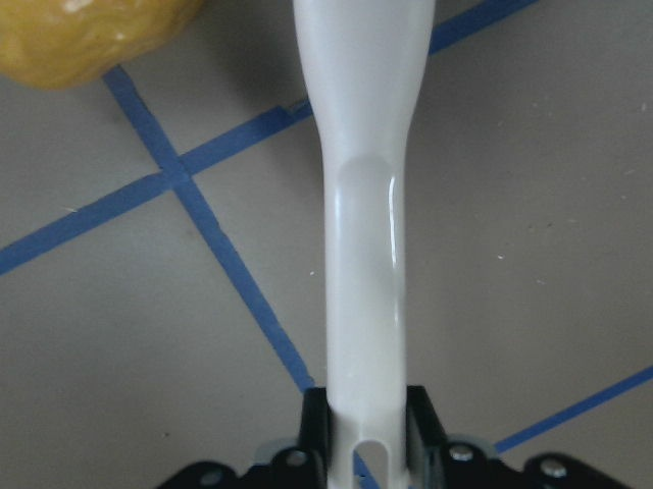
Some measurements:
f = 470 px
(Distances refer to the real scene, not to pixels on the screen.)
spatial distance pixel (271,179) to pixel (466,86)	9.7 cm.
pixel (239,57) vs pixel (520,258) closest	Pixel (239,57).
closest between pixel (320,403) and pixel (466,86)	Pixel (320,403).
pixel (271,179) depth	21.2 cm.
